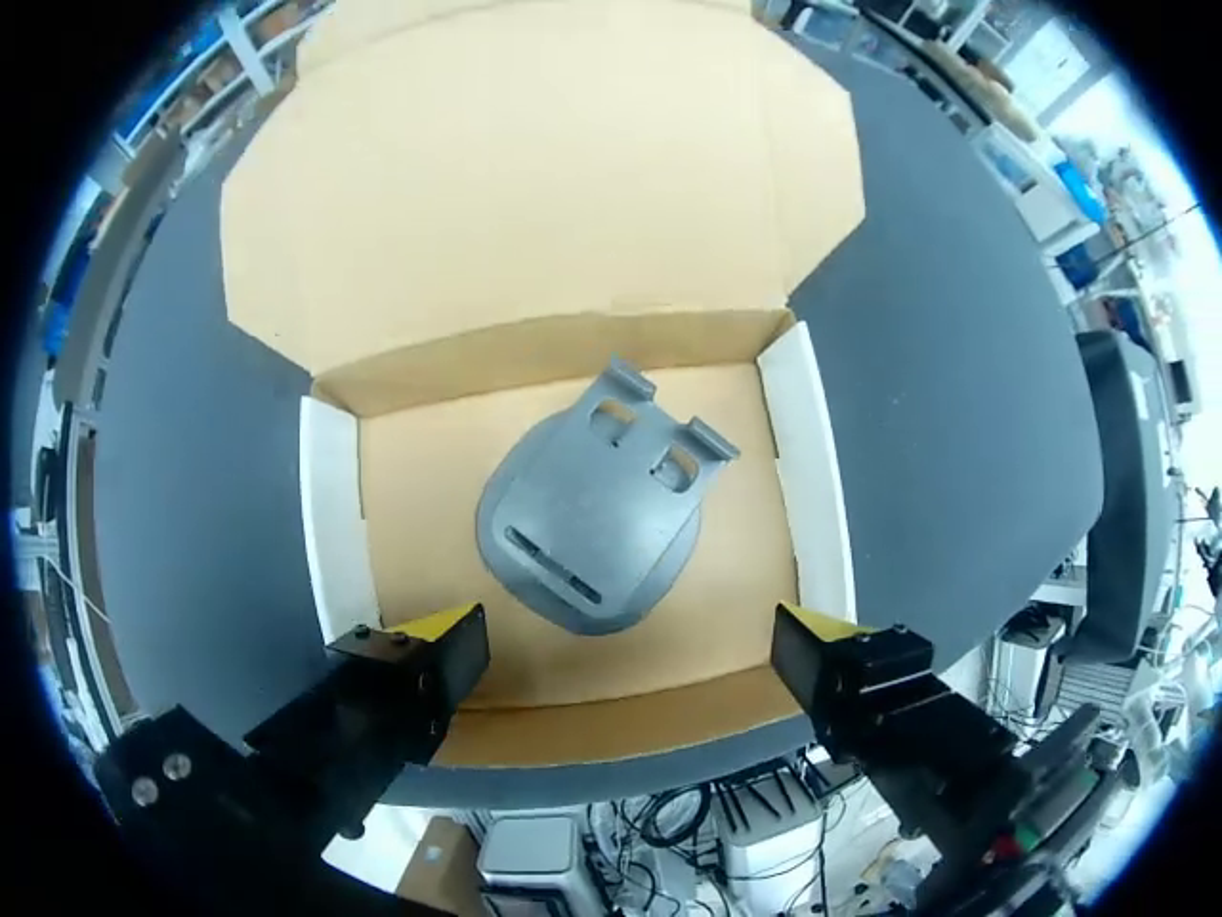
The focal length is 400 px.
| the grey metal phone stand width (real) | 8.5 centimetres. |
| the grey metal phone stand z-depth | 14.9 centimetres. |
